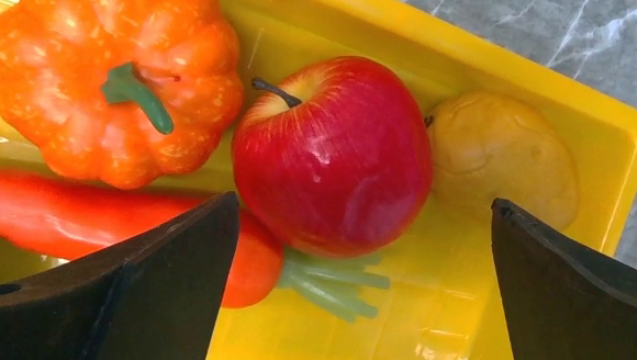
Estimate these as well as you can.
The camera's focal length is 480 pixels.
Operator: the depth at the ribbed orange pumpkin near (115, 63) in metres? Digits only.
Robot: 0.160
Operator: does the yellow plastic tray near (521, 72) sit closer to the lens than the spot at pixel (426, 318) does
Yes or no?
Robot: Yes.
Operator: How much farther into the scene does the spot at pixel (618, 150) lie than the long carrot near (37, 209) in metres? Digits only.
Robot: 0.028
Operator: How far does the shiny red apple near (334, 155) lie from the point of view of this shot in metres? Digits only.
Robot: 0.165
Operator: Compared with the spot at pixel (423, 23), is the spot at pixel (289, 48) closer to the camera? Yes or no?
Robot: No.
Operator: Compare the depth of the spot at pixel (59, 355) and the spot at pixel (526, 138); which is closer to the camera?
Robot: spot at pixel (59, 355)
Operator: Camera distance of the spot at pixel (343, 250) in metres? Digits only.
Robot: 0.187
